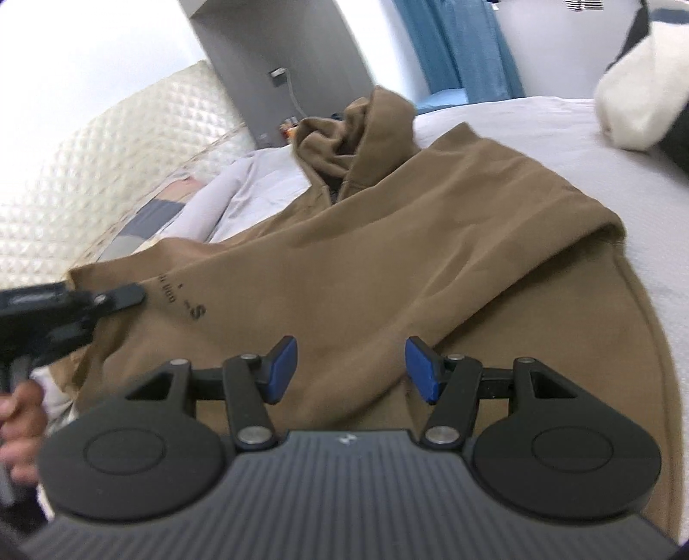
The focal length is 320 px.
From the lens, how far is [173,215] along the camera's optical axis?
2.853ft

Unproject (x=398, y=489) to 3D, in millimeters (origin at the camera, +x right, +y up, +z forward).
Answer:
(9, -37, 46)

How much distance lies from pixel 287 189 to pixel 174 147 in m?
0.682

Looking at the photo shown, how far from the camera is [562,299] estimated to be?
7.79 inches

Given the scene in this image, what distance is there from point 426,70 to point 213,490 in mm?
2439

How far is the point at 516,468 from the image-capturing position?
46mm

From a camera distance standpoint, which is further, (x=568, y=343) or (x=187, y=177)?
(x=187, y=177)

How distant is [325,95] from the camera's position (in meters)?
1.516

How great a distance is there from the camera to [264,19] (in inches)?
49.90

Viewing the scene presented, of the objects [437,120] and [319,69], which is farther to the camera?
[319,69]

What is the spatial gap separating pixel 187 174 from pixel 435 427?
1285 mm

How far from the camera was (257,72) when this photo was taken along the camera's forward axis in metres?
1.387

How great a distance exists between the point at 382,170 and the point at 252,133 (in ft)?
3.830

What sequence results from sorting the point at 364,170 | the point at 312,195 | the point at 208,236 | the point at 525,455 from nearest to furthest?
the point at 525,455, the point at 364,170, the point at 312,195, the point at 208,236

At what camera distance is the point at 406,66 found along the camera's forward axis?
66.90 inches

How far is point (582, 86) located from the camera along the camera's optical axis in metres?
1.486

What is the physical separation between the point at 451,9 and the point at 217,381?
67.68 inches

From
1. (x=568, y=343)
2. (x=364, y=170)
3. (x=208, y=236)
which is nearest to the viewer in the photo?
(x=568, y=343)

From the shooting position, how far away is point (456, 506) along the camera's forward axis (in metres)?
0.042

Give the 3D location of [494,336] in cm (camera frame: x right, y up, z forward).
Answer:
(9.9, -4.1, 20.0)

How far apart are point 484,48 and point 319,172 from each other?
1.472 m

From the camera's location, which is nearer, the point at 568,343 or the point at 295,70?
the point at 568,343

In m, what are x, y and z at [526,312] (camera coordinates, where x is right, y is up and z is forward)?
(0.127, -0.026, 0.203)
